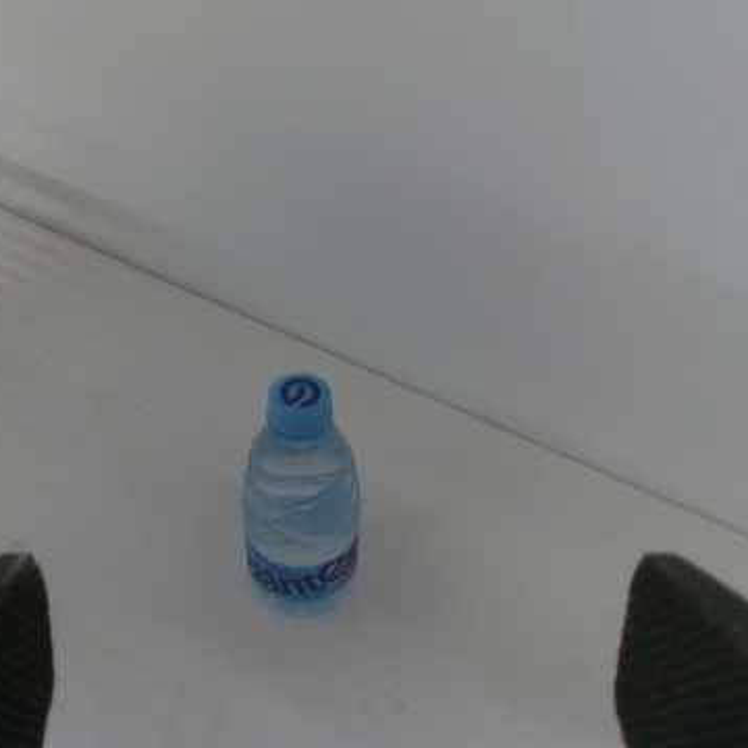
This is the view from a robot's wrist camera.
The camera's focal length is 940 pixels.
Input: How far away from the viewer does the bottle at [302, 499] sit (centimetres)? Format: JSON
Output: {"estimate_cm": 46}
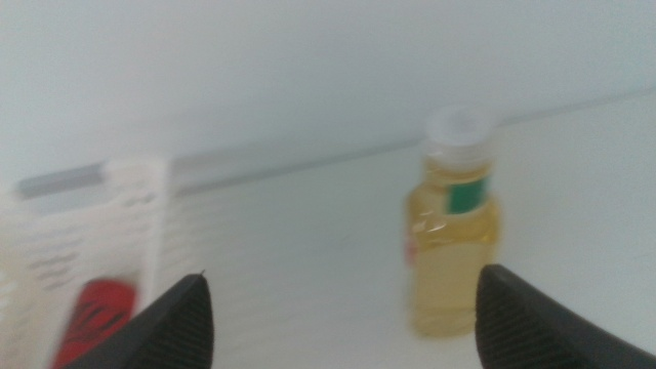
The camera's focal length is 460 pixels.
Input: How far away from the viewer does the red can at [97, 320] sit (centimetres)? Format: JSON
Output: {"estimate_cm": 39}
